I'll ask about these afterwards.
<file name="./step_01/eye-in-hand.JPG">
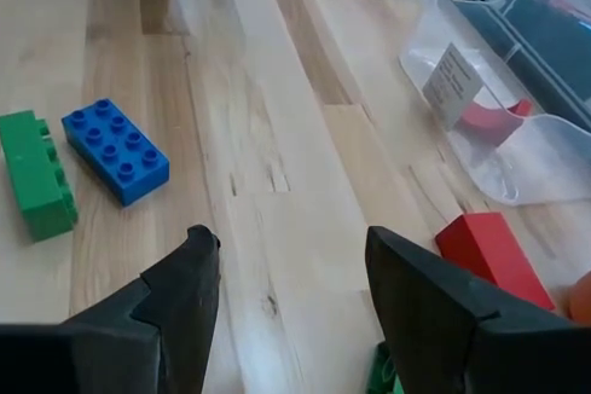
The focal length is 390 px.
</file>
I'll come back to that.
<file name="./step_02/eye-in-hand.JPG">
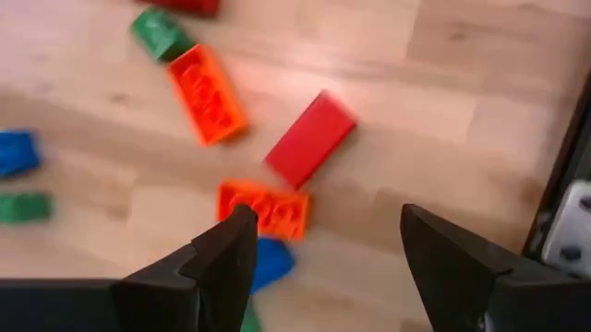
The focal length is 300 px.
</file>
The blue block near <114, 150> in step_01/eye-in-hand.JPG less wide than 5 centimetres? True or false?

true

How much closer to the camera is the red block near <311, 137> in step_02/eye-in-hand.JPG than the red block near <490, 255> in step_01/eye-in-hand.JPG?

3.0 centimetres

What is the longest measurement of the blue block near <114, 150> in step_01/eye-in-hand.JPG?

6.5 centimetres

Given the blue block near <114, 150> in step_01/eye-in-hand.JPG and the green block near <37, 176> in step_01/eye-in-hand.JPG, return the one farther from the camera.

the blue block

